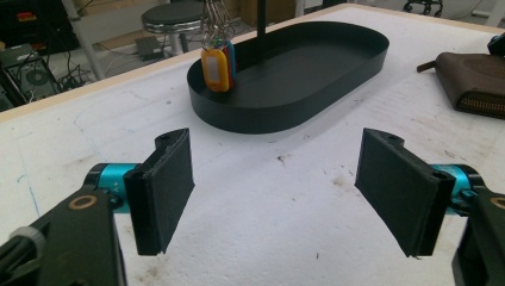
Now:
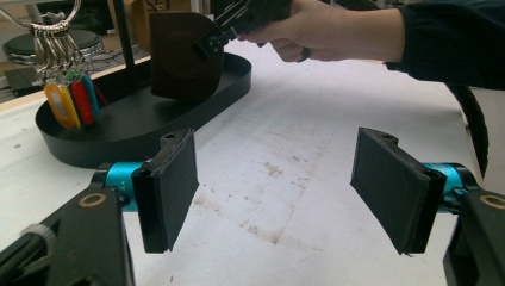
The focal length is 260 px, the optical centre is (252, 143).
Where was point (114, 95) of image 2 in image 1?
[243, 64]
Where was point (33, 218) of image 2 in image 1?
hidden
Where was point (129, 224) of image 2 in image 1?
[269, 191]
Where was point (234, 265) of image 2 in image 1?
[383, 259]
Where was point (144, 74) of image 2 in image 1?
[271, 44]
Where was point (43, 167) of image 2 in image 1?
[189, 124]
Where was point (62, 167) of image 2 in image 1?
[205, 126]
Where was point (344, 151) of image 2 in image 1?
out of view
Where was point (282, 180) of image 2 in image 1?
hidden
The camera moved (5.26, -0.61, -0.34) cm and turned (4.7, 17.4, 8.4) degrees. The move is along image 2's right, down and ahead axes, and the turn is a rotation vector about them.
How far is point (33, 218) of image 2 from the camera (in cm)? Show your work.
Same point in image 1: hidden, so can't triangulate
Depth by eye: about 19.2 cm
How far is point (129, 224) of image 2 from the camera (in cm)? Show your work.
Same point in image 1: (269, 191)
Lens distortion: small
With the camera's turn undone = (269, 191) rotated by (-4.7, -17.4, -8.4) degrees = (198, 218)
Shift in x = 198 - 129 = 69 px
Pixels from centre = 198 - 252 = -54 px
Depth = (focal length * move right - pixels from centre * move ahead) / shift = (260 * 5.26 - (-54) * (-0.34)) / 69 = (1367.6 - 18.36) / 69 = 1349.24 / 69 = 19.6 cm
